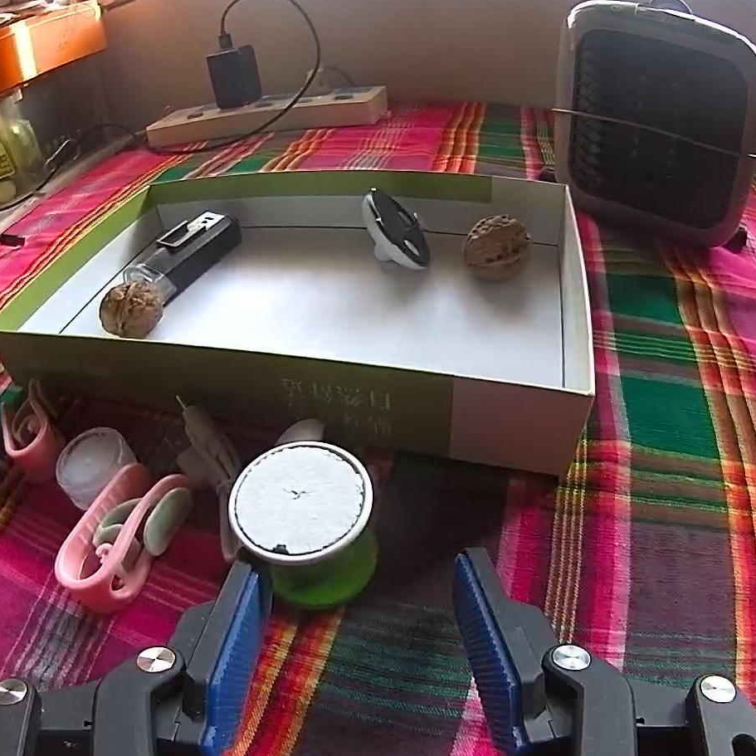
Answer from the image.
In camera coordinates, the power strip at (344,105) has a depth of 405 mm.
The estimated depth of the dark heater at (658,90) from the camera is 181 mm.
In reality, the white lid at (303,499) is 34 mm wide.
